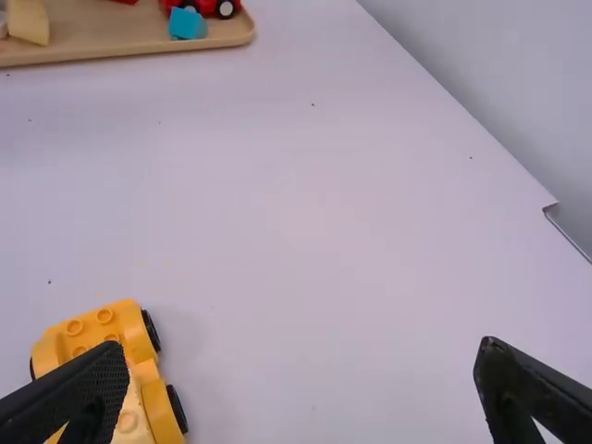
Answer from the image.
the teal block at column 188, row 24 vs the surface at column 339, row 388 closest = the surface at column 339, row 388
